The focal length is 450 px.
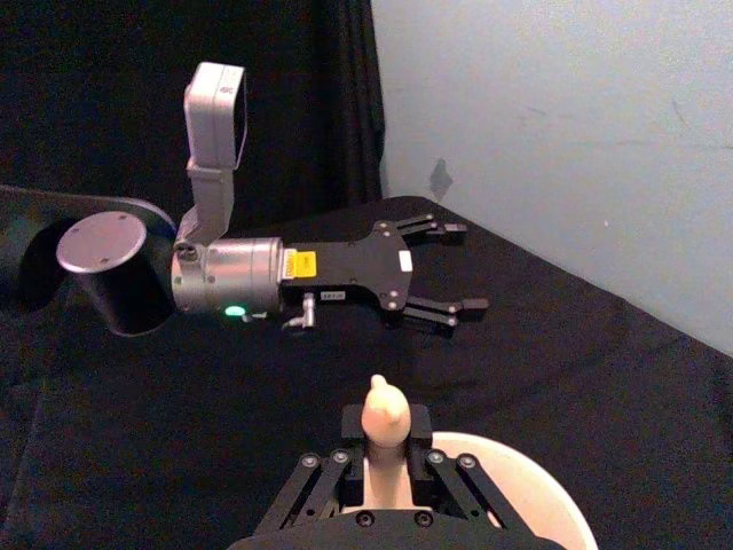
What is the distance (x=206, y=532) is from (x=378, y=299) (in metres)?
0.190

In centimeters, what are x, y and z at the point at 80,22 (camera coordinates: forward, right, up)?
(71.6, -45.4, 40.6)

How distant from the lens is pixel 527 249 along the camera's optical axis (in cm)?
62.8

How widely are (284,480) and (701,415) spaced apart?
0.324m

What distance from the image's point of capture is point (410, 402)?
0.391 m

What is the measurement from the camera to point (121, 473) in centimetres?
33.6

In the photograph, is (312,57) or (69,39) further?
(312,57)

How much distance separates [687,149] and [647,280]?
0.452ft

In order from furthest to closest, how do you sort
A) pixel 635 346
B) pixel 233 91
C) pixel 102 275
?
pixel 635 346
pixel 102 275
pixel 233 91

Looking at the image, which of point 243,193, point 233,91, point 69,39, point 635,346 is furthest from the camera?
point 243,193

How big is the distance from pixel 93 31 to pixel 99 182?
25.0cm

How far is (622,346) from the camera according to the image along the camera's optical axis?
0.426 m

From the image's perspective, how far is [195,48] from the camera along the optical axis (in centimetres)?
79.0

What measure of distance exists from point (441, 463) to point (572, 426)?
0.271 meters

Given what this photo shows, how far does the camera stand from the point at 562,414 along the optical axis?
1.191 feet

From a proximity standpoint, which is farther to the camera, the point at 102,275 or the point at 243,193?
the point at 243,193

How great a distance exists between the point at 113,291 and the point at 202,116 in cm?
15.5

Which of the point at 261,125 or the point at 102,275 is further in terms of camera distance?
the point at 261,125

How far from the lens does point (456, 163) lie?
2.392ft

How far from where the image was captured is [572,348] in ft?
1.416

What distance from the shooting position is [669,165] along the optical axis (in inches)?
16.46

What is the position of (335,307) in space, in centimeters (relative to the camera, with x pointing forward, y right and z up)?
(53.4, -3.4, -3.8)

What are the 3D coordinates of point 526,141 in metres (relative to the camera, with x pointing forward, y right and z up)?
(0.577, 0.209, 0.172)
